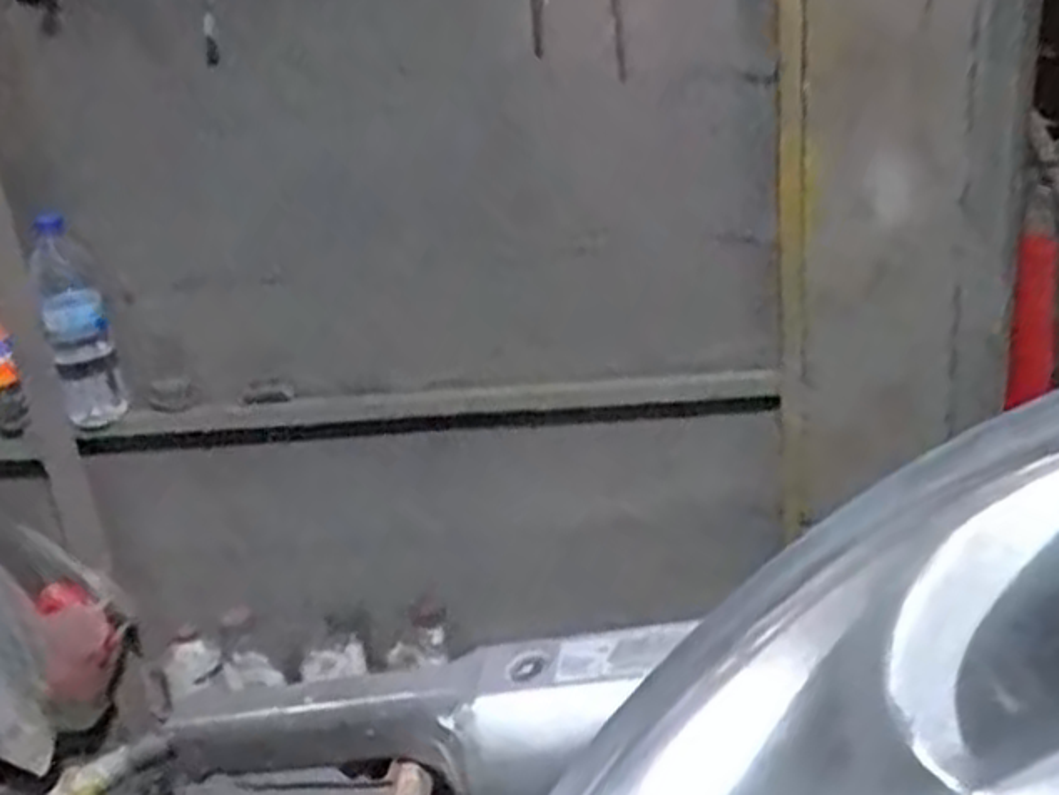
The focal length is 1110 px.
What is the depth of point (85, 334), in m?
1.31
